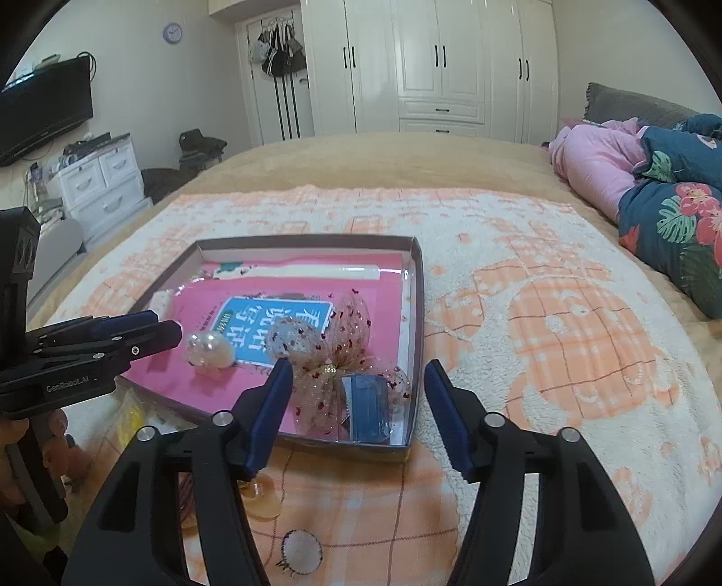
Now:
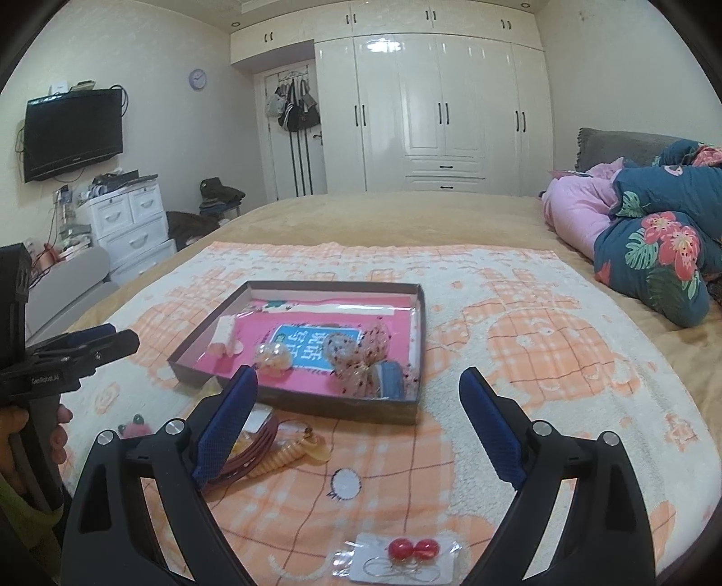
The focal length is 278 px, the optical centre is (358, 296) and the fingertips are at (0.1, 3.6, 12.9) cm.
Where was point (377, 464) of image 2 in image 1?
[345, 527]
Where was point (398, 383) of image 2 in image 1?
[377, 410]
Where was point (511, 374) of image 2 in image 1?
[542, 377]
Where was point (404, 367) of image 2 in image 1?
[390, 372]
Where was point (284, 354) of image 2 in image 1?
[221, 347]
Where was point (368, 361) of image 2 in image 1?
[336, 360]
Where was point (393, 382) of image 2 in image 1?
[369, 409]
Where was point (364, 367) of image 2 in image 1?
[330, 370]
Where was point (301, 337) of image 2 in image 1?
[252, 315]
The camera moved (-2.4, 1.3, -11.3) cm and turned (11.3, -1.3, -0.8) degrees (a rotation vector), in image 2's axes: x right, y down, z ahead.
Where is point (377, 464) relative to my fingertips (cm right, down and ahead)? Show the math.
In image 1: (345, 527)
Lens distortion: too large to triangulate
Depth ≈ 20.4 cm
Right of the camera ≈ 1.6 cm
Down from the camera ≈ 14.3 cm
From the fingertips = (right, down, depth) - fingertips = (1.6, 14.3, 20.4) - (0.1, 3.6, 12.9) = (1.5, 10.7, 7.5) cm
Would closing now pinch that exact spot? no
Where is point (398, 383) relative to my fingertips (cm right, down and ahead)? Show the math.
In image 1: (377, 410)
Lens distortion: small
Without the rotation = (377, 410) rotated by (-11.3, 1.3, 0.8) degrees = (384, 481)
Parallax in y = 481 - 383 = 98 px
Pixels from centre = 481 - 296 = 185 px
Depth = (focal length · move down - pixels from centre · move ahead) / parallax = (278 · 1.3 - 185 · (-11.3)) / 98 = (361.4 - (-2090.5)) / 98 = 2451.9 / 98 = 25.0 cm
Right of the camera ≈ 3.8 cm
Down from the camera ≈ 8.2 cm
From the fingertips = (right, down, depth) - fingertips = (3.8, 8.2, 25.0) - (0.1, 3.6, 12.9) = (3.7, 4.6, 12.1) cm
Would closing now pinch that exact spot? no
